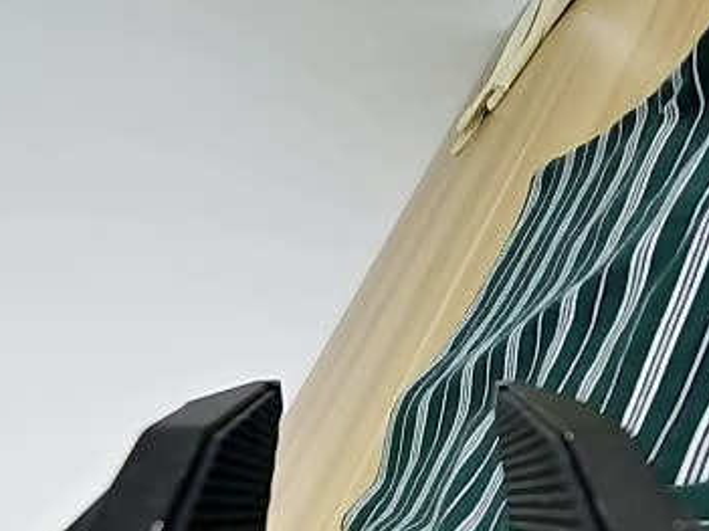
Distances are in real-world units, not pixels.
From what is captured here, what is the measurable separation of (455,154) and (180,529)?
846 mm

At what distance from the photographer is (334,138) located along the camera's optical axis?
88.6 cm

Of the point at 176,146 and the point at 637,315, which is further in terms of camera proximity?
the point at 176,146

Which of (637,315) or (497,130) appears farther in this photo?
(497,130)

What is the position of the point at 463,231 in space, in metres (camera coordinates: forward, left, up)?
(0.578, -0.103, 0.032)

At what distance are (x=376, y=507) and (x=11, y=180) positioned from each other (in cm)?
59.0

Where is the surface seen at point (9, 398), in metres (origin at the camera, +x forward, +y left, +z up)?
(0.650, 0.365, -0.142)

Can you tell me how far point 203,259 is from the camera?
0.768m

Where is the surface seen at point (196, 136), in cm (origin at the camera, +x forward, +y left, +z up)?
(81.1, 20.1, 16.4)

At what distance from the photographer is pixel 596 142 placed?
1.255 feet

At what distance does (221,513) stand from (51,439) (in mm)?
673

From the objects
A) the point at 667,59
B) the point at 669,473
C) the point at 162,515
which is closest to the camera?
the point at 162,515

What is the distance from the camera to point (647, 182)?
0.296 m

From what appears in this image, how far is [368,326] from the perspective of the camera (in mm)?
696

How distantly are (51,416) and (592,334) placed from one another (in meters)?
0.604

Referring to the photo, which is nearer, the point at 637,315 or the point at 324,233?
the point at 637,315

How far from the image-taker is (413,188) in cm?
92.0

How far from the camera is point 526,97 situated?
68.9 cm

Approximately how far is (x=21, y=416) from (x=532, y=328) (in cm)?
57.9

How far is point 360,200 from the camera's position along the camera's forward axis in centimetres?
87.5

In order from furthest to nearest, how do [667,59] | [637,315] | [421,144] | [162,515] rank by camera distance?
[421,144] → [667,59] → [637,315] → [162,515]

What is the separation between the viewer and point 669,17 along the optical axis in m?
0.426

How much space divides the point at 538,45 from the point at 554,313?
62.9 centimetres
